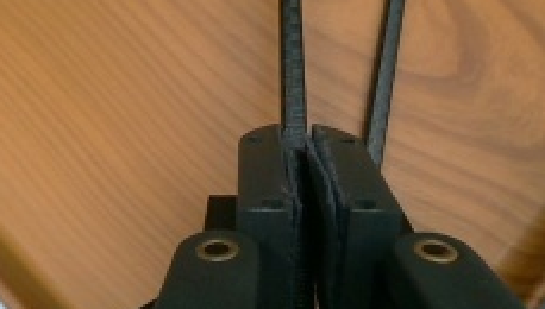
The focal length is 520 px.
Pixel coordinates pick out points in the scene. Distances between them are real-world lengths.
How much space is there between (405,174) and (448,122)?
0.020 metres

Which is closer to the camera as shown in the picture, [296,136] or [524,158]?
[296,136]

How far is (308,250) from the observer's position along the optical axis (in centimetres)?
9.3

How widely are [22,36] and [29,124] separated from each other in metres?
0.027

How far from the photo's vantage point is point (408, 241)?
75mm

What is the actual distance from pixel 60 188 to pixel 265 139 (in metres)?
0.059

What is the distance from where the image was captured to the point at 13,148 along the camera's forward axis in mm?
130

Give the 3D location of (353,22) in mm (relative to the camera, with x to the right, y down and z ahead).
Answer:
(23, -38, 151)

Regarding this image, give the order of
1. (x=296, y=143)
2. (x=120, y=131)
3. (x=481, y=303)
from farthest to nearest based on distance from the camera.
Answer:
(x=120, y=131) > (x=296, y=143) > (x=481, y=303)

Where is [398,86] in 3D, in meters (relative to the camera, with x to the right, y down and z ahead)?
(0.035, -0.019, 0.145)

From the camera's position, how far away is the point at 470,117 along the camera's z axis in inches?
5.69

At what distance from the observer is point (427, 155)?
0.459ft

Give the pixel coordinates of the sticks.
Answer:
(291, 8)

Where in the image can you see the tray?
(46,20)

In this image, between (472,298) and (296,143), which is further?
(296,143)

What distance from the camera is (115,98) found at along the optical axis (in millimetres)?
137

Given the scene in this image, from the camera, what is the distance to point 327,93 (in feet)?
0.469

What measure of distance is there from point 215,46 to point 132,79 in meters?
0.025

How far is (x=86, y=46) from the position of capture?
141 mm
